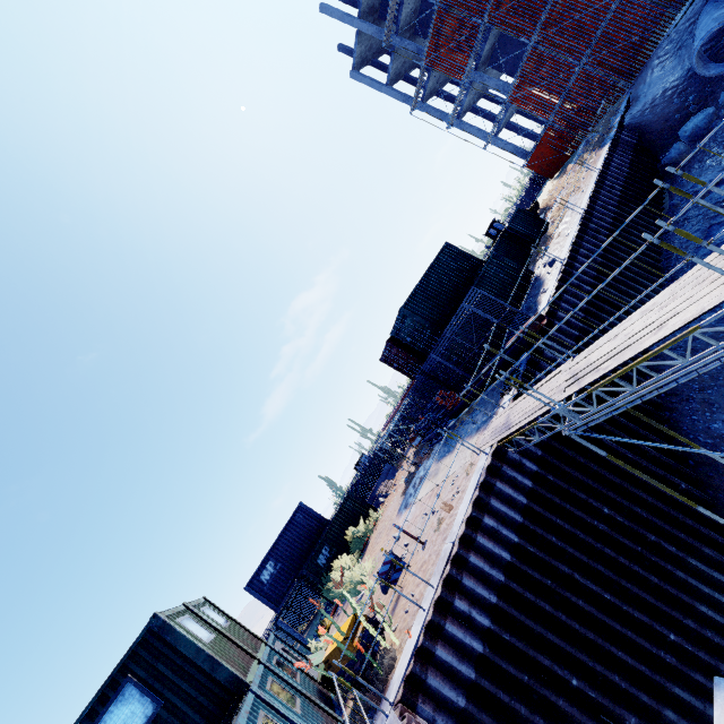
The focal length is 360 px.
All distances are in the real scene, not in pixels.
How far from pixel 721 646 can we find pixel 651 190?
19285mm

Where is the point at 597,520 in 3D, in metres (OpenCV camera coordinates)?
(6.26, 4.22, 9.61)

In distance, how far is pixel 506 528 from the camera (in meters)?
9.12

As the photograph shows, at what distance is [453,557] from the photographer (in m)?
8.68

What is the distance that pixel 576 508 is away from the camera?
31.7 feet

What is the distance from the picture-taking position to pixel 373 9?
113 ft

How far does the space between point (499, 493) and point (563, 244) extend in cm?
1286

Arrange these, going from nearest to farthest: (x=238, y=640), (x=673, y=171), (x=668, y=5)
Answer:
(x=673, y=171)
(x=238, y=640)
(x=668, y=5)

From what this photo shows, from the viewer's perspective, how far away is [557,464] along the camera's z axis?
10141mm

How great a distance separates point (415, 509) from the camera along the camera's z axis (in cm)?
1522

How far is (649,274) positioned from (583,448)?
9.48m

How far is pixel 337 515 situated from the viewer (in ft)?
83.0

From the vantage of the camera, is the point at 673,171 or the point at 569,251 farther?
the point at 569,251

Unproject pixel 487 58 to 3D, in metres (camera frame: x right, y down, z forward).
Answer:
(11.29, -27.43, 32.69)

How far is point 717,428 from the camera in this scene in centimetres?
1060

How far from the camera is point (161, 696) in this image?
7395 millimetres

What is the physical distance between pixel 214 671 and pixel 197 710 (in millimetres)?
663

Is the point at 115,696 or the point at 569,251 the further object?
the point at 569,251

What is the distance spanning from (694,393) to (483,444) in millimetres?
6845

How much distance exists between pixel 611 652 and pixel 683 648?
6.24 feet

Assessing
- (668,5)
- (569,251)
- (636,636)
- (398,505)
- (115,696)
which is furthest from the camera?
(668,5)

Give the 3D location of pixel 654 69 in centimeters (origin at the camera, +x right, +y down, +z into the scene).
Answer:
(1824, -1824, 2258)
